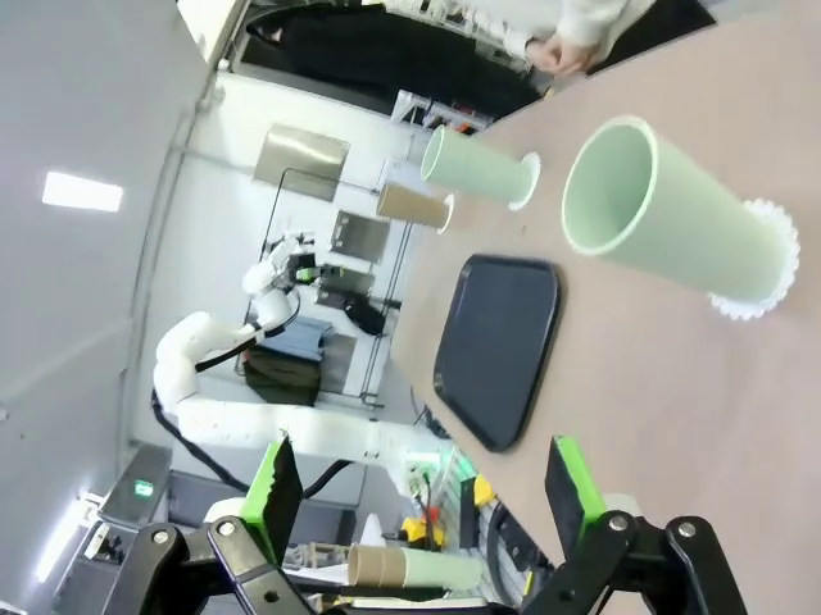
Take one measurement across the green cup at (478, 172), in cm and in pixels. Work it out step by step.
Real size ≈ 7.4 cm
Edges: (472, 193), (487, 146)
Size in pixels = sqrt((487 - 472)^2 + (193 - 146)^2) = 49 px
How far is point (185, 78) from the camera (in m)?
3.10
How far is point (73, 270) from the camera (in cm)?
229.4
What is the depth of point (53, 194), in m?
1.84
